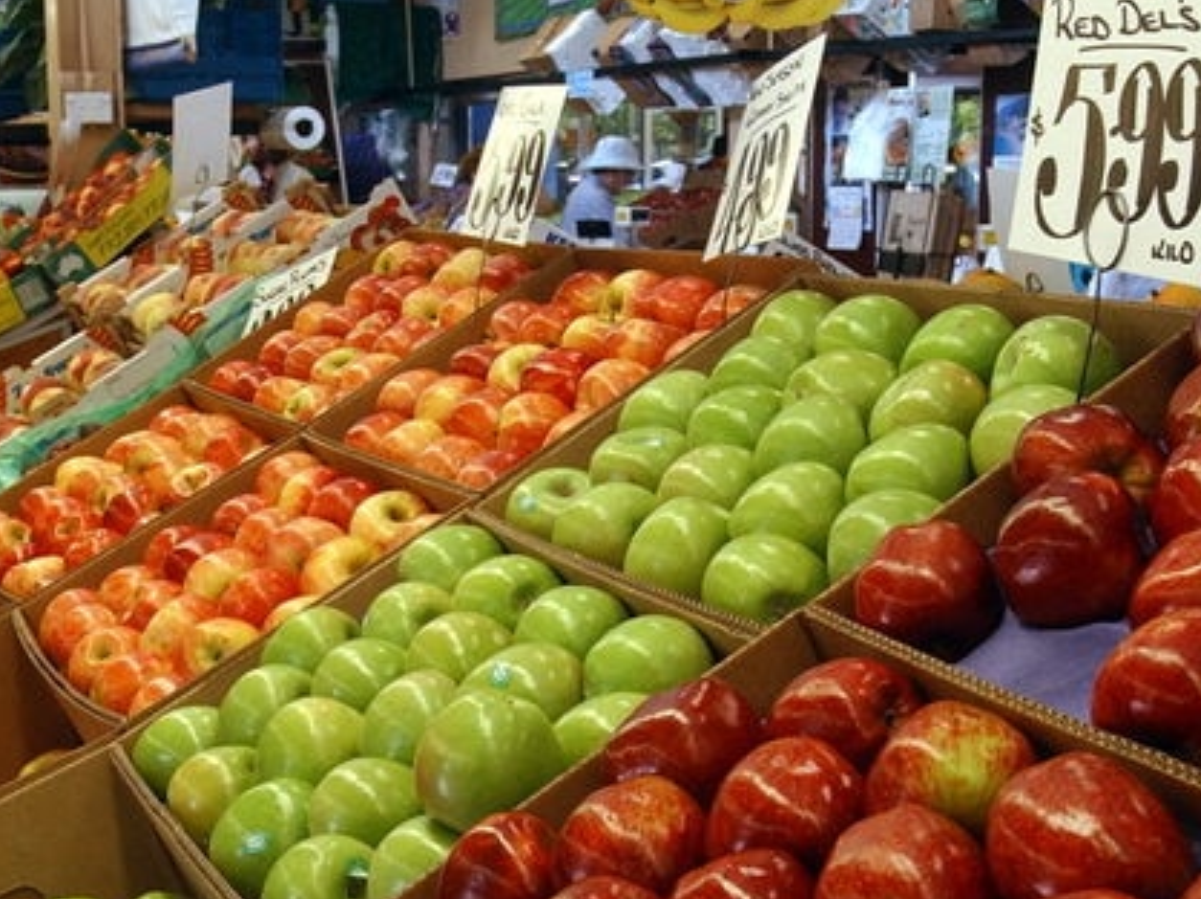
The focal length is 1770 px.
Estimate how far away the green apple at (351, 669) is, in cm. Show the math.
Edges: (313, 671), (403, 671)
Actual size ≈ 11.3 cm
Size in pixels = 403 - 313 = 90 px
Depth = focal length · actual size / size in pixels = 1770 · 11.3 / 90 = 222.2 cm
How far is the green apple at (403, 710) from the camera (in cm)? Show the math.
Edges: (432, 669), (374, 757)
Actual size ≈ 12.1 cm
Size in pixels = √((432 - 374)² + (757 - 669)²) = 105 px
Depth = focal length · actual size / size in pixels = 1770 · 12.1 / 105 = 204.0 cm
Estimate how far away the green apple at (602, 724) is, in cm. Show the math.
Edges: (562, 753), (643, 693)
Actual size ≈ 10.8 cm
Size in pixels = √((643 - 562)² + (753 - 693)²) = 101 px
Depth = focal length · actual size / size in pixels = 1770 · 10.8 / 101 = 189.3 cm
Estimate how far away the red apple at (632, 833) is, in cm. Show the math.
Edges: (559, 833), (704, 833)
Actual size ≈ 12.6 cm
Size in pixels = 704 - 559 = 145 px
Depth = focal length · actual size / size in pixels = 1770 · 12.6 / 145 = 153.8 cm
